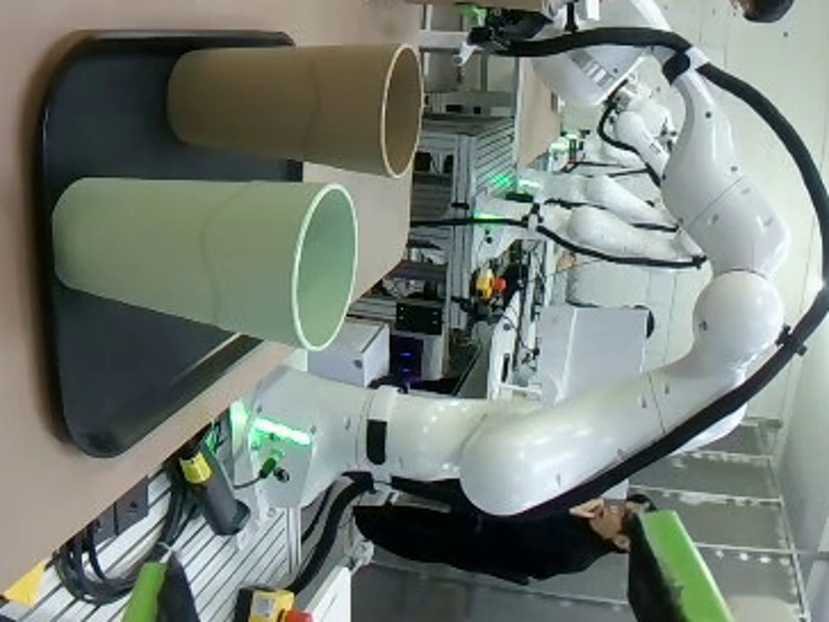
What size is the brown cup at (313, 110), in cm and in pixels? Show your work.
Actual size: about 16.9 cm
Edges: (167, 110), (420, 110)
Size in the image = 420 - 167 = 253 px
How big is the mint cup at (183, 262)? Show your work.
Actual size: about 16.8 cm
Edges: (56, 260), (355, 267)
Size in the image = sqrt((355 - 56)^2 + (267 - 260)^2) = 299 px
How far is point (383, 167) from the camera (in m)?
0.493
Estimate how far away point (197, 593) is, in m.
0.948
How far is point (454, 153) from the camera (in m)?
2.605
